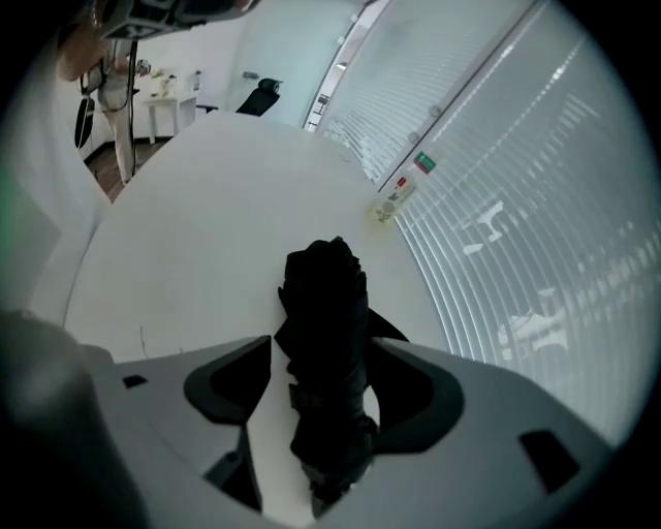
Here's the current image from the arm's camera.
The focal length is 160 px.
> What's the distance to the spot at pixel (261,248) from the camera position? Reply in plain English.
Relative to the camera, the spot at pixel (261,248) sits at a depth of 21.4 cm.
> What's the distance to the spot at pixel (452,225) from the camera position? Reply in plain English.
Relative to the camera, the spot at pixel (452,225) sits at a depth of 31.0 cm.
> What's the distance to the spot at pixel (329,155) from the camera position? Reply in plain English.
Relative to the camera, the spot at pixel (329,155) sits at a depth of 48.3 cm.
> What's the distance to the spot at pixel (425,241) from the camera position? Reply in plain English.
Relative to the camera, the spot at pixel (425,241) sits at a depth of 36.7 cm.
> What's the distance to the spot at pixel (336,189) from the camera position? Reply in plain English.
Relative to the camera, the spot at pixel (336,189) sits at a depth of 37.6 cm.
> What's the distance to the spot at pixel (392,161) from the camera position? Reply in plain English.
Relative to the camera, the spot at pixel (392,161) sits at a depth of 40.3 cm.
